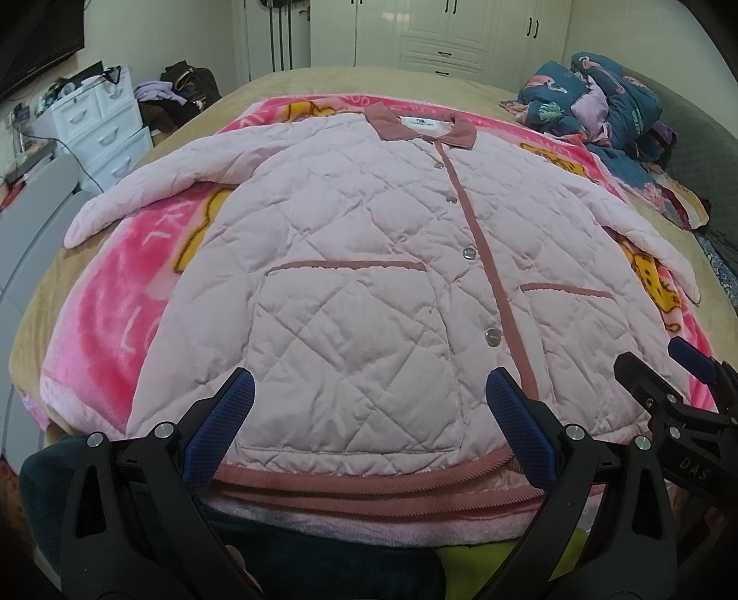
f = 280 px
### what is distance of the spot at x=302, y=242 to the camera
About 27.0 cm

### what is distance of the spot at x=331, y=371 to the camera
About 18.4 cm

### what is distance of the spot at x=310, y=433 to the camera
About 16.3 cm

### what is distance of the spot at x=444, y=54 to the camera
About 179.5 cm

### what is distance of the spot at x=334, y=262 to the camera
About 24.9 cm

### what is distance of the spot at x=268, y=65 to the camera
About 228.2 cm

